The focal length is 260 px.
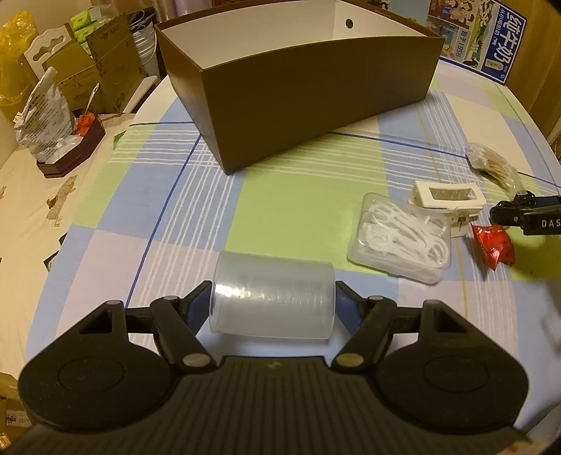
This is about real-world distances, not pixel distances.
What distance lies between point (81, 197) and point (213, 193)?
622 mm

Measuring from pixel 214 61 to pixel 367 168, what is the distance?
0.310 metres

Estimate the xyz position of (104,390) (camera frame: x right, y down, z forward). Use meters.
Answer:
(-0.039, 0.039, 0.041)

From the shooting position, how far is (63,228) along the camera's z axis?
1.839 feet

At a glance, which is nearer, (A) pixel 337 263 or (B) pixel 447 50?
(A) pixel 337 263

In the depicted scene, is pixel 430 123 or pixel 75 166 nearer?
pixel 430 123

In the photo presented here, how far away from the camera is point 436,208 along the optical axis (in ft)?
0.668

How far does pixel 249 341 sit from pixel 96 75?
107.0 centimetres

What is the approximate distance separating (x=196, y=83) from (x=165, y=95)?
22.6cm

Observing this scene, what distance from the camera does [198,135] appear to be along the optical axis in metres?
0.300

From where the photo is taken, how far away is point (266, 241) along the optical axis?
0.221 metres

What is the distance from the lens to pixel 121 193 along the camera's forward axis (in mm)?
258

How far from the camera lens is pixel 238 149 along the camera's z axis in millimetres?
242

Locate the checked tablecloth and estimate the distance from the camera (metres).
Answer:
(280,195), 0.247 metres

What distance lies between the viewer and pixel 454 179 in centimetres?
25.5

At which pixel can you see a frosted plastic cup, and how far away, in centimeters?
[271,301], 13.5 centimeters

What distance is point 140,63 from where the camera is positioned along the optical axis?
1.027 metres

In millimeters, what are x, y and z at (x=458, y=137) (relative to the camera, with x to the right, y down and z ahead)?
(266, -124, 293)

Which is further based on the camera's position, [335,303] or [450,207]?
[450,207]
